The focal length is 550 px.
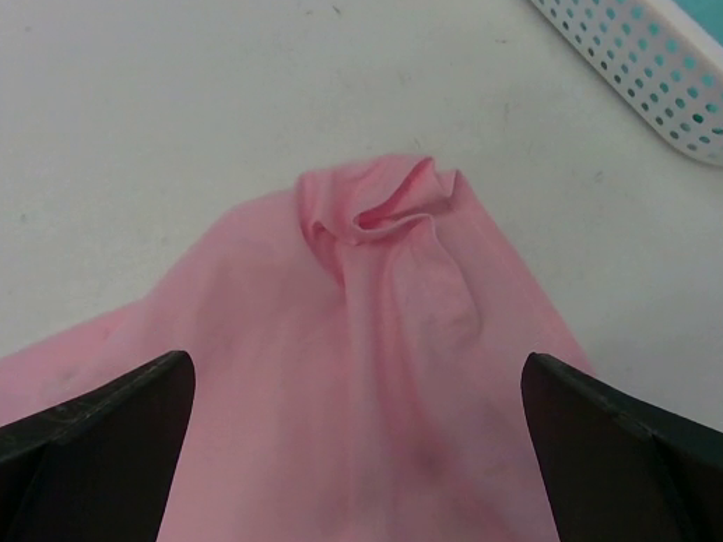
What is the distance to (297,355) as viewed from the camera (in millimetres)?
286

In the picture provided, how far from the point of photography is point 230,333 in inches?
11.37

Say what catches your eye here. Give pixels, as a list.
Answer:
- white plastic mesh basket (641, 74)

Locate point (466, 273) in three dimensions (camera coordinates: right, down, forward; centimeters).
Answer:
(5.6, 0.1, 29.6)

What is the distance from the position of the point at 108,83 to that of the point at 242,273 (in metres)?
0.153

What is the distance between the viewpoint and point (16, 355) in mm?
289

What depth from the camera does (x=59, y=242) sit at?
0.307 metres

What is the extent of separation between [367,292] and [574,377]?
179 millimetres

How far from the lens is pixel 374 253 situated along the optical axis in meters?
0.285

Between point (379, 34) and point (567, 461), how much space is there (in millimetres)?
296

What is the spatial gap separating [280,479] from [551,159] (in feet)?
0.747

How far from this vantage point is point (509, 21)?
343 mm

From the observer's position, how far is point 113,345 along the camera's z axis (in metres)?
0.289

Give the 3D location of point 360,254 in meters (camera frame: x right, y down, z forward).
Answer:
(-0.001, -0.008, 0.285)

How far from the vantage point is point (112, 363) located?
0.937 ft

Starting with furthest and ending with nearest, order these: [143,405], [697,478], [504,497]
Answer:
[504,497]
[143,405]
[697,478]

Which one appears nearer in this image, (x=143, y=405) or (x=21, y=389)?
(x=143, y=405)

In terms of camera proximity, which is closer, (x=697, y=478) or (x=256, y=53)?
(x=697, y=478)
